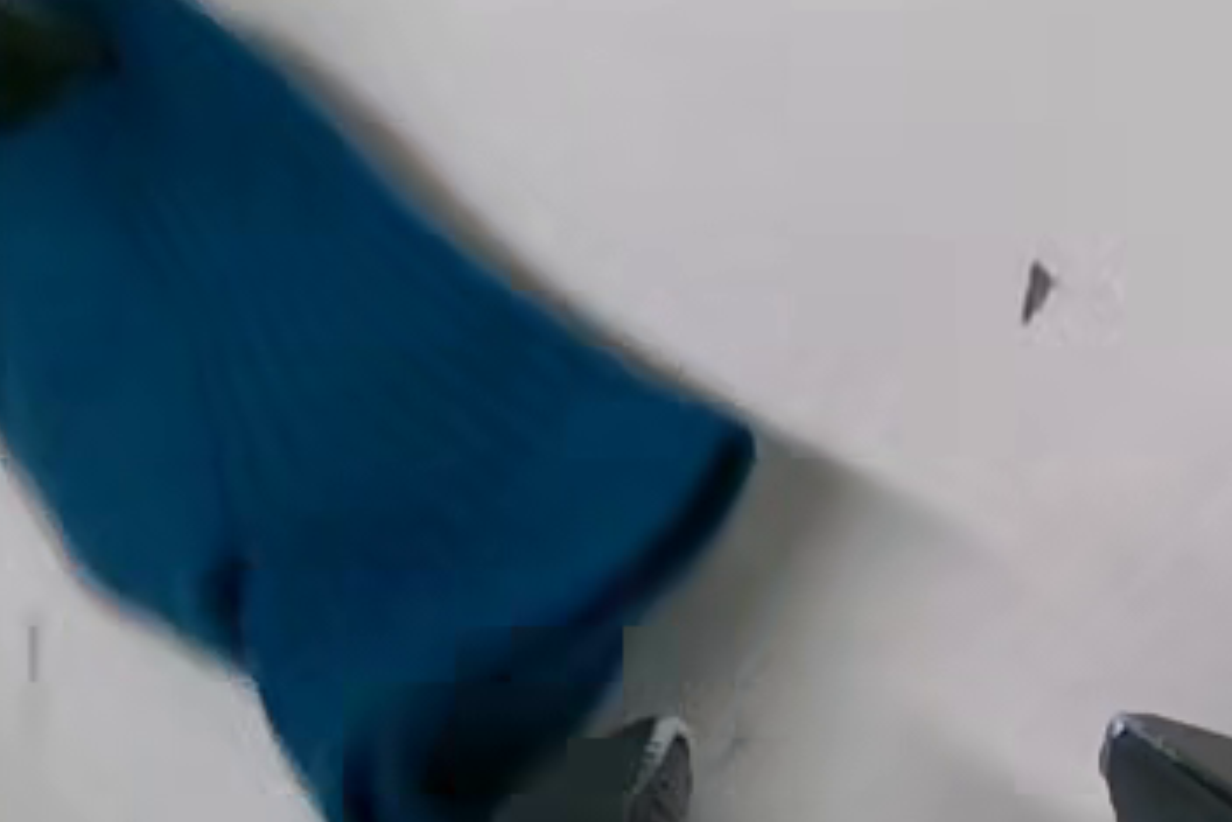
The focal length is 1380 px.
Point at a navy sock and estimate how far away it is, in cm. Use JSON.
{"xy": [295, 424], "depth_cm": 17.5}
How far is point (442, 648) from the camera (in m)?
0.140
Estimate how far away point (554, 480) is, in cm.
15.8
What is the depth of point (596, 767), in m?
0.087
